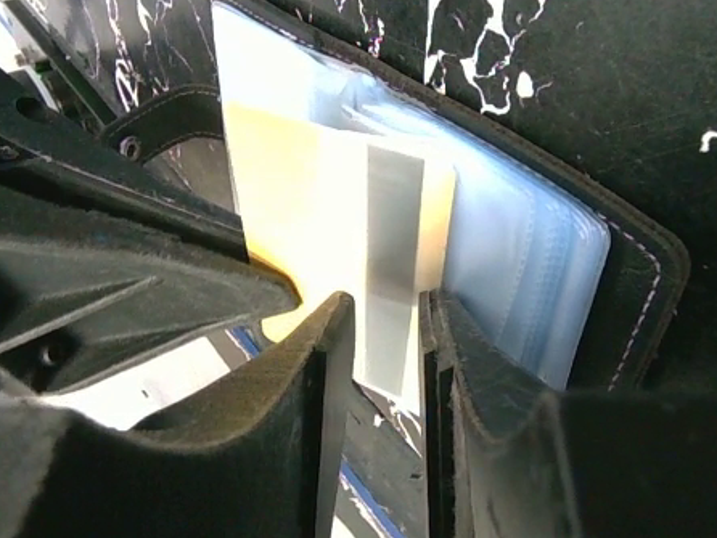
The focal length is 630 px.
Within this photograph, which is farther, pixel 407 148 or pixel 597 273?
pixel 407 148

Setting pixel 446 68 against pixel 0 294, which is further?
pixel 0 294

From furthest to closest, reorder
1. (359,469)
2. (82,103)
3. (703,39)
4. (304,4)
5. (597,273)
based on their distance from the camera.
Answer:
(82,103) → (359,469) → (304,4) → (597,273) → (703,39)

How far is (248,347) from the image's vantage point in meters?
0.332

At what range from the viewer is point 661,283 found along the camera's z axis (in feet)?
0.327

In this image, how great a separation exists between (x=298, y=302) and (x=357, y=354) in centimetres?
2.4

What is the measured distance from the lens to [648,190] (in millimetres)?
98

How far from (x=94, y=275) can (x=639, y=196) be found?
13.3 cm

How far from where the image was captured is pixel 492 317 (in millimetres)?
134

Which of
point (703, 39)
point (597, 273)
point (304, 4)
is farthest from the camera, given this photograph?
point (304, 4)

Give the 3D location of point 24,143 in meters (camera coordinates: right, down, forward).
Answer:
(-0.081, -0.031, 0.160)

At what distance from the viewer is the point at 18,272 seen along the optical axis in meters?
0.170

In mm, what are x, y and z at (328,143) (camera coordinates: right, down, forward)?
(-6, -27, 137)

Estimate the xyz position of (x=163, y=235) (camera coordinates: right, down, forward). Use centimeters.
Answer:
(-4.9, -0.9, 16.5)

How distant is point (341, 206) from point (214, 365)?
29.8cm

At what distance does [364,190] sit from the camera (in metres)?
0.141

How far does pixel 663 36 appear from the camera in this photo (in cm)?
8.5

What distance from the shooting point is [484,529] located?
63 mm

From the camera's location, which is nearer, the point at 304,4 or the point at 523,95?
the point at 523,95

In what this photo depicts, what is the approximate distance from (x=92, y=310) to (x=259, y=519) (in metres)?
0.123

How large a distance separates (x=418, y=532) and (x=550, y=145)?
196 millimetres

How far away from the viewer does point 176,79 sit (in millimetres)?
253
